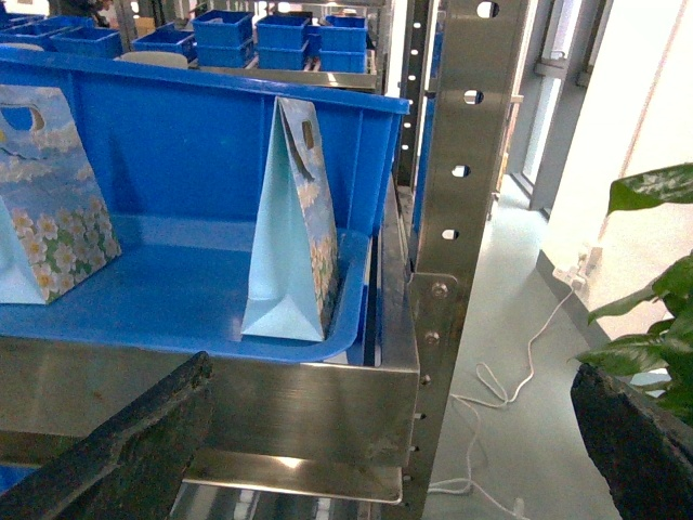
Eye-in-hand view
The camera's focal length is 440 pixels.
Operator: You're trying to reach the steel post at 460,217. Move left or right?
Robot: right
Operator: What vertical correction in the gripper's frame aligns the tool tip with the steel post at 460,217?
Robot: down by 57 mm
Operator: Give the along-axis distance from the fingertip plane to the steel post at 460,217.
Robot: 221 mm
